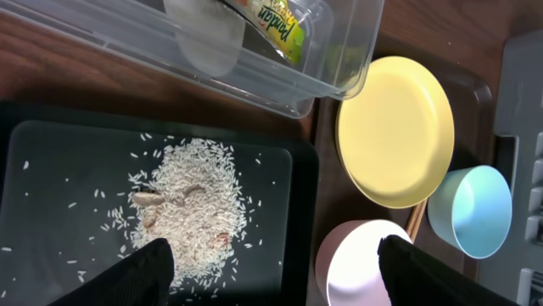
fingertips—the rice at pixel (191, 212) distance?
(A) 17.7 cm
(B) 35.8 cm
(A)

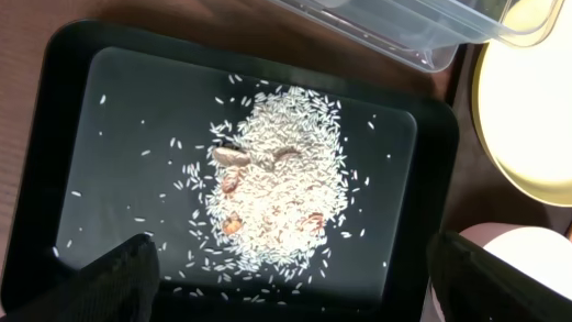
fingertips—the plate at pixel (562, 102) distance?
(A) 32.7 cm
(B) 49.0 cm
(A)

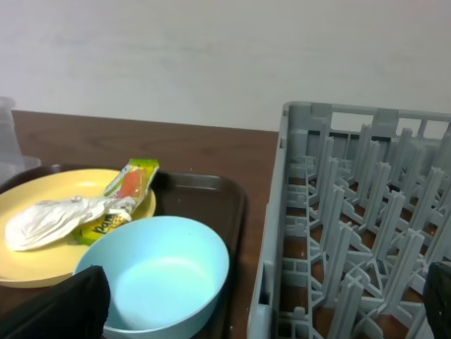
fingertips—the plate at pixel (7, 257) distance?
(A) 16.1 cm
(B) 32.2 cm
(B)

